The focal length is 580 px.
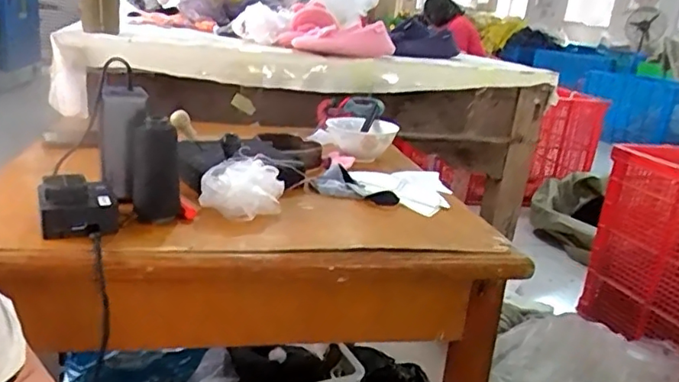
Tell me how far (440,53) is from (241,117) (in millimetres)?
567

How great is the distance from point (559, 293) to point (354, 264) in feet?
4.909

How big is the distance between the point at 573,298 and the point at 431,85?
953 millimetres

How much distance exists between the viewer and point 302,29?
4.342 feet

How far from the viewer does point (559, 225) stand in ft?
7.180

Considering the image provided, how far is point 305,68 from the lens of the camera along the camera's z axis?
4.052 feet

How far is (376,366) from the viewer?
3.620 feet

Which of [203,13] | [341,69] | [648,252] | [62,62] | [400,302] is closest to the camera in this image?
[400,302]

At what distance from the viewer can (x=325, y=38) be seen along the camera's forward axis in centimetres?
118.4

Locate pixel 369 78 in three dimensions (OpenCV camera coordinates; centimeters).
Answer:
(6.5, -24.7, 126.5)

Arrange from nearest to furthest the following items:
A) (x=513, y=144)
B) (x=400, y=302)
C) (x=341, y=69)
(x=400, y=302)
(x=341, y=69)
(x=513, y=144)

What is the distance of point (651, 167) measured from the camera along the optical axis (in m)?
1.507

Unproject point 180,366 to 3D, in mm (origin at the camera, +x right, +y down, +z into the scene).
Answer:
(-238, 263, 865)

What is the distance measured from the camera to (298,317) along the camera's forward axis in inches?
23.84

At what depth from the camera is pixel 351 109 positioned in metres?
1.119

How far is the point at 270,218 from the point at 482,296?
0.260 metres

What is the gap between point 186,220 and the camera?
25.43 inches

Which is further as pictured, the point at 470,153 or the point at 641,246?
the point at 641,246

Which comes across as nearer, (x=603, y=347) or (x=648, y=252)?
(x=603, y=347)

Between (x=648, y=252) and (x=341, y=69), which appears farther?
(x=648, y=252)

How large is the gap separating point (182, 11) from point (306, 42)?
72.7 centimetres

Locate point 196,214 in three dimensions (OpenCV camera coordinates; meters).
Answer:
(-0.162, 0.026, 0.654)

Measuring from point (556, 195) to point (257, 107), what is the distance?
1600mm
